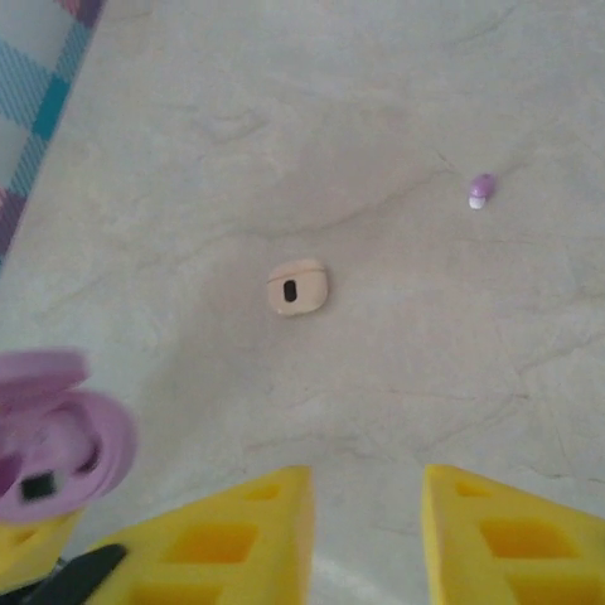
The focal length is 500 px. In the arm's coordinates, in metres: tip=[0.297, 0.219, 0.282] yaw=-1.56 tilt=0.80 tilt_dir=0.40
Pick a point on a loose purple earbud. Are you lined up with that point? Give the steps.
Loose purple earbud: at (480, 189)
Spot straight below the gripper: (510, 452)
Gap right in the image ≈ -0.005 m
Gap up in the image ≈ 0.195 m
Image right, in the arm's axes = (cos(yaw), sin(yaw)) = (cos(-1.56), sin(-1.56)) = (0.011, -1.000)
Image up, in the arm's axes = (-sin(yaw), cos(yaw)) = (1.000, 0.011)
Move = gap right × image right + gap up × image up = -0.005 × (0.011, -1.000) + 0.195 × (1.000, 0.011) = (0.195, 0.007) m
New position = tip + move = (0.297, 0.219) + (0.195, 0.007) = (0.492, 0.226) m
Distance to move = √(0.195² + 0.007²) = 0.195 m
Lined up (within 0.02 m)? 0.195 ≥ 0.02, so no
